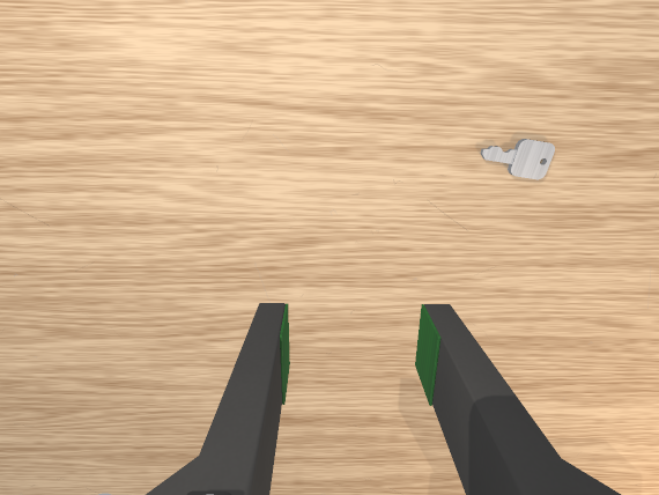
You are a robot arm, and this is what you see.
| gripper-frame in-plane fingertip move to the key (millimeters; count right and down as positive) | [109, -39] |
| tool tip to the spot at column 331, row 231 (millimeters) | 120 |
| alignment offset from the tool axis to the spot at column 496, row 211 (millimeters; count right and down as positive) | [101, -5] |
